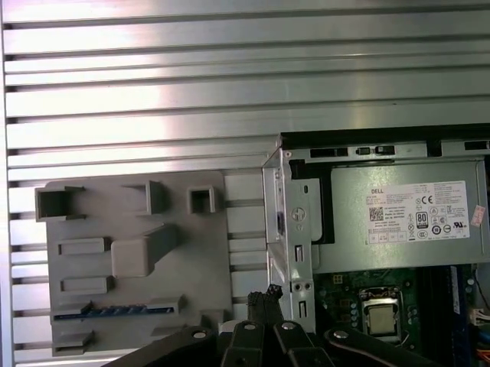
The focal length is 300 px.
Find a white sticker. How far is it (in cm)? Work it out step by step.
Pixel: (419, 212)
Edge pixels: (366, 215), (467, 209)
Span in the image = √((467 - 366)² + (215 - 209)²) = 101 px
True span ≈ 7.6 cm
Depth = focal length × true span / span in the image = 300 × 7.6 / 101 = 22.6 cm
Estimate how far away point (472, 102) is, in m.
0.386
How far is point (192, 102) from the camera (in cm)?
37.9
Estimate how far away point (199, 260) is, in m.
0.368
